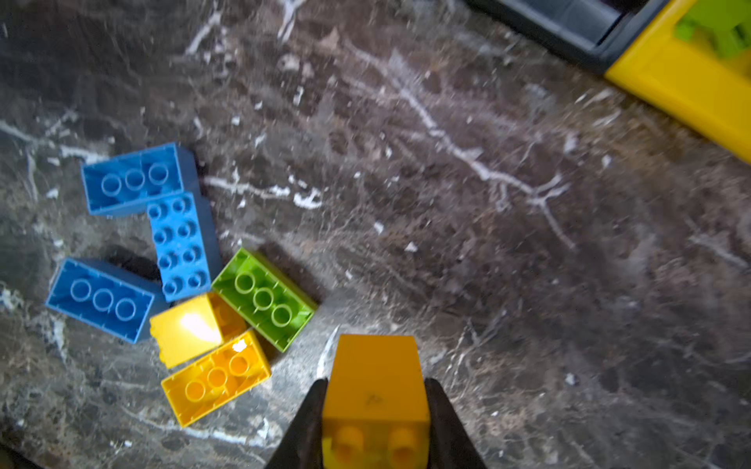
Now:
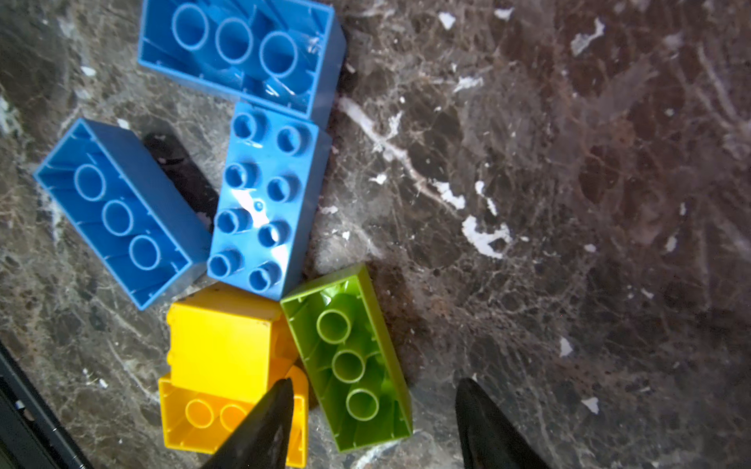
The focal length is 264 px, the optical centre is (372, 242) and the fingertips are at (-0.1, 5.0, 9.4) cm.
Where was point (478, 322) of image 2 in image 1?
[331, 243]
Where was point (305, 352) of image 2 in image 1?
[236, 305]
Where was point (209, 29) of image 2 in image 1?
[121, 181]
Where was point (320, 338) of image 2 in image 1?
[240, 293]
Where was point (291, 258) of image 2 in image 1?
[208, 263]
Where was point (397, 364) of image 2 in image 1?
[300, 291]
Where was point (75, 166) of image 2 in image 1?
[69, 287]
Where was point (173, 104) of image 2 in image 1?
[115, 232]
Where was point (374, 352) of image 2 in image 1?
[275, 285]
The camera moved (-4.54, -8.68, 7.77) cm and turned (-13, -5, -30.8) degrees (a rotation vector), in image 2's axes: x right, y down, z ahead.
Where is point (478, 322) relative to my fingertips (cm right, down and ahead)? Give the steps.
In image 1: (331, 243)
Lens distortion: small
Corrected for the turn = (331, 243) rotated by (13, 5, 30.8) degrees = (374, 169)
Shift in y = 169 − 322 = -153 px
Pixels from centre = 169 − 242 = -73 px
Depth = (focal length × move down − pixels from centre × move ahead) ÷ shift = (264 × (-8.68) − (-73) × 7.77) ÷ (-153) = (-2291.52 − (-567.21)) ÷ (-153) = -1724.31 ÷ (-153) = 11.3 cm
Right of the camera ≈ 4.5 cm
Down from the camera ≈ 3.2 cm
Offset = (right, down, depth) − fingertips = (4.5, 3.2, 11.3) − (-0.1, 5.0, 9.4) = (4.6, -1.8, 1.9) cm
Between the fingers? no
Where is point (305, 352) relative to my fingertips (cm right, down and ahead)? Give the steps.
In image 1: (236, 305)
Lens distortion: small
Corrected for the turn = (236, 305) rotated by (13, 5, 30.8) degrees = (266, 176)
Shift in y = 176 − 352 = -176 px
Pixels from centre = 176 − 242 = -66 px
Depth = (focal length × move down − pixels from centre × move ahead) ÷ shift = (264 × (-8.68) − (-66) × 7.77) ÷ (-176) = (-2291.52 − (-512.82)) ÷ (-176) = -1778.7 ÷ (-176) = 10.1 cm
Right of the camera ≈ -2.6 cm
Down from the camera ≈ 3.9 cm
Offset = (right, down, depth) − fingertips = (-2.6, 3.9, 10.1) − (-0.1, 5.0, 9.4) = (-2.5, -1.1, 0.7) cm
Between the fingers? maybe
